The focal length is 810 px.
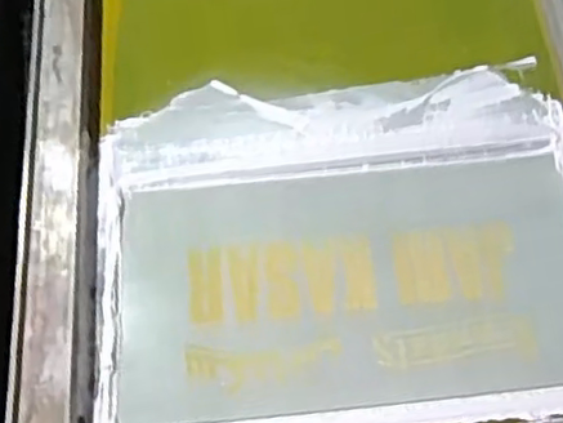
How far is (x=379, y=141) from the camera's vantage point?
650 millimetres

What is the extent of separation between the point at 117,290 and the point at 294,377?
0.145 m

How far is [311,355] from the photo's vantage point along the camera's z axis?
1.885 feet

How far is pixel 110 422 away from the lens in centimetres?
55.6

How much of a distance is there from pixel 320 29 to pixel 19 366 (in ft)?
1.263

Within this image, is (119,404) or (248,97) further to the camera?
(248,97)

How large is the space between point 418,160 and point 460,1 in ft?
0.596

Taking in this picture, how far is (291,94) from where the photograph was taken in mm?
678

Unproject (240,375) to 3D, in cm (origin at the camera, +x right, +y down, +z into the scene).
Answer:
(-2.8, 11.6, 56.7)

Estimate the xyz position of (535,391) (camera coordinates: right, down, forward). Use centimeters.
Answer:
(17.5, 12.4, 54.1)

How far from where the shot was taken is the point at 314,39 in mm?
726

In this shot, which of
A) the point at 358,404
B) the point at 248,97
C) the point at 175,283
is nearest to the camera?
the point at 358,404

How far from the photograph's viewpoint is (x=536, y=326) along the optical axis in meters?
0.572

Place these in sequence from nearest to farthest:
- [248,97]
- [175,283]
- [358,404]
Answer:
[358,404] → [175,283] → [248,97]

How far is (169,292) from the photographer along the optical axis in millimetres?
601

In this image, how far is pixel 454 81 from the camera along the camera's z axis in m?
0.673

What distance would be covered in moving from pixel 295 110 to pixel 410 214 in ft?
0.430

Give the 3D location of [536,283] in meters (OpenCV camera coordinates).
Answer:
(0.191, 0.054, 0.590)

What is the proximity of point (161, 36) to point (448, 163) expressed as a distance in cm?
27.5

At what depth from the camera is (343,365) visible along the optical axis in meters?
0.568

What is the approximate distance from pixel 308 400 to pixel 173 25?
359 millimetres

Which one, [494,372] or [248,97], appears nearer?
[494,372]
